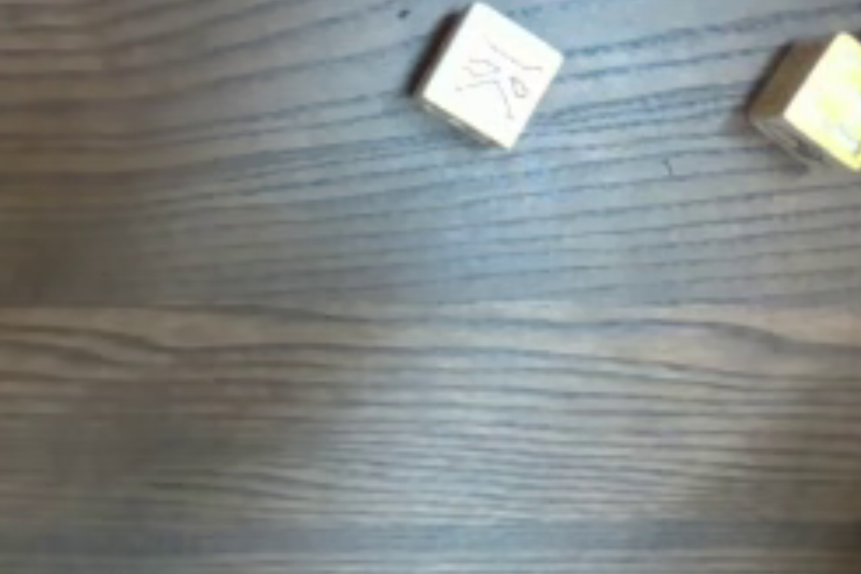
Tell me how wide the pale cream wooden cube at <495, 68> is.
29 mm
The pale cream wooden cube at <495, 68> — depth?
314 mm
